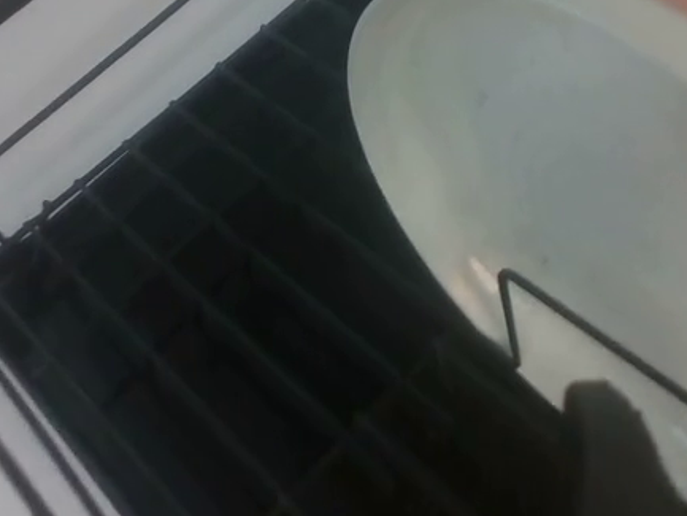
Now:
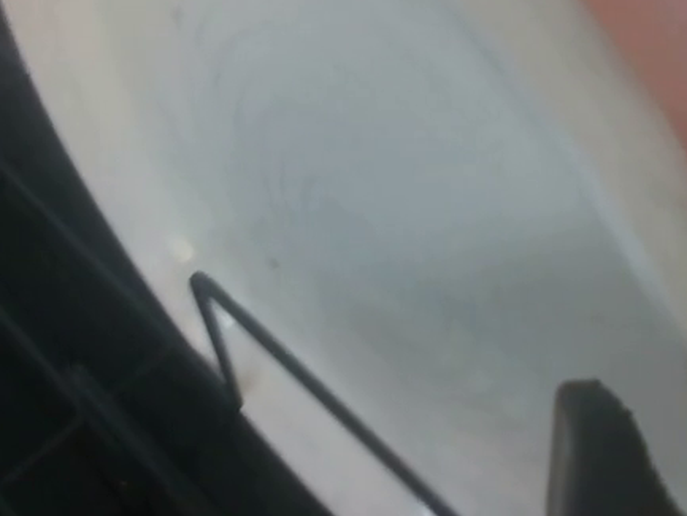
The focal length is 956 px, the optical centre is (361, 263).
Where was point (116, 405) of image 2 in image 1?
[417, 374]
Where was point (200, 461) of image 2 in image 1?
[487, 411]
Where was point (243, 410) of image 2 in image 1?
[519, 370]
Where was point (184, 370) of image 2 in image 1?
[465, 344]
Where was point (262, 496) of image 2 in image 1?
[540, 434]
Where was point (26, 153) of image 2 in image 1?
[314, 187]
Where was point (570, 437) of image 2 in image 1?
on the gripper
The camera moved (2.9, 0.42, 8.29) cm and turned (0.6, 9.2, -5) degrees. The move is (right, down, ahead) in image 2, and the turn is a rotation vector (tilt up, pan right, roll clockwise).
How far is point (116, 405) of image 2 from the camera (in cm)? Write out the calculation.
Same point in image 1: (417, 374)
Lens distortion: small
With the camera's turn undone = (417, 374) rotated by (-0.6, -9.2, 5) degrees = (253, 382)
Shift in x = 253 - 116 = 137 px
Pixels from centre = 253 - 361 = -108 px
Depth = (focal length * move right - pixels from centre * move ahead) / shift = (956 * 2.9 - (-108) * 8.29) / 137 = (2772.4 - (-895.32)) / 137 = 3667.72 / 137 = 26.8 cm
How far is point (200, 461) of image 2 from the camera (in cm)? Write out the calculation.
Same point in image 1: (487, 411)
Lens distortion: small
With the camera's turn undone = (487, 411) rotated by (-0.6, -9.2, 5) degrees = (319, 424)
Shift in x = 319 - 200 = 119 px
Pixels from centre = 319 - 361 = -42 px
Depth = (focal length * move right - pixels from centre * move ahead) / shift = (956 * 2.9 - (-42) * 8.29) / 119 = (2772.4 - (-348.18)) / 119 = 3120.58 / 119 = 26.2 cm
